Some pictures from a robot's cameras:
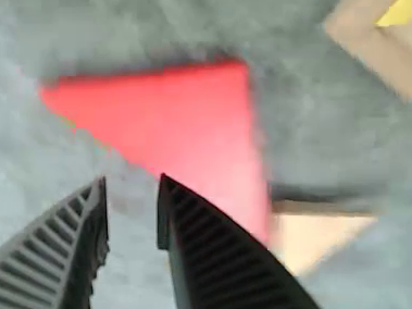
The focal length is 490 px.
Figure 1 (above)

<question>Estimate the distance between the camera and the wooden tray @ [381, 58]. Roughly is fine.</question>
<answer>15cm</answer>
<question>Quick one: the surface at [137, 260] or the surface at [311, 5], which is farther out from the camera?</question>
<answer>the surface at [137, 260]</answer>
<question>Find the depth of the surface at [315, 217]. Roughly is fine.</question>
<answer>18cm</answer>
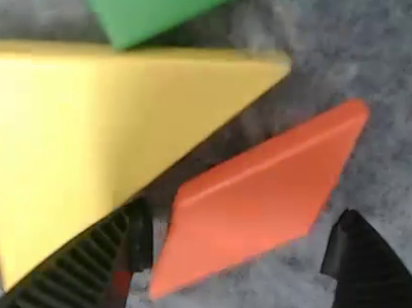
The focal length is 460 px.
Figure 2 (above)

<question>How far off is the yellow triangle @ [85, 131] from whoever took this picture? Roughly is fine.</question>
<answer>10cm</answer>
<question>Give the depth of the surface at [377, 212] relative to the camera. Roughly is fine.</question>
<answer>13cm</answer>
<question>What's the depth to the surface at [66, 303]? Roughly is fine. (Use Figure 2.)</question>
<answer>9cm</answer>
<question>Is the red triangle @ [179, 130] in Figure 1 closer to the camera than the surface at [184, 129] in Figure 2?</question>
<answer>nope</answer>
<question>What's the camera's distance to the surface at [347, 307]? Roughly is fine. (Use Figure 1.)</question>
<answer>20cm</answer>
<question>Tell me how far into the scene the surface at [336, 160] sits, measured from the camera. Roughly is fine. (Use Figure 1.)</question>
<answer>18cm</answer>
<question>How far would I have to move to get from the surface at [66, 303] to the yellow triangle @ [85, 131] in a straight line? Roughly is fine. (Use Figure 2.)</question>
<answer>4cm</answer>
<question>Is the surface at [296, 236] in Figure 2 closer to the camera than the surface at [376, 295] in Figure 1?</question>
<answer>yep</answer>
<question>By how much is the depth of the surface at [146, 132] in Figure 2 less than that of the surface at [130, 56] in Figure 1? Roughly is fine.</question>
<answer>6cm</answer>
